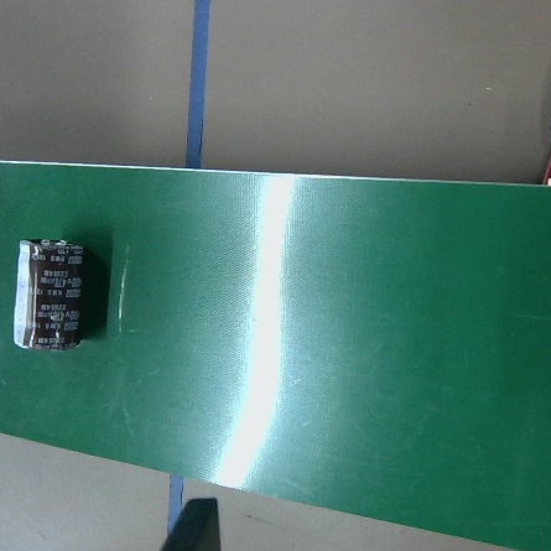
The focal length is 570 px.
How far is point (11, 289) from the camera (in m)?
0.310
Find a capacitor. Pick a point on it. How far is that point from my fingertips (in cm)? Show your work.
Where the fingertips would meet: pixel (384, 508), depth ≈ 16.0 cm
Capacitor: pixel (47, 310), depth ≈ 27.7 cm
Forward = object depth − fingertip depth = 27.7 − 16.0 = 11.7 cm
Right of the fingertips ≈ -15.5 cm
Down from the fingertips ≈ -5.2 cm
Total distance = √(forward² + right² + down²) = √(11.7² + (-15.5)² + (-5.2)²) = 20.1 cm
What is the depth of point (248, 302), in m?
0.267
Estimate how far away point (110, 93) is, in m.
0.358
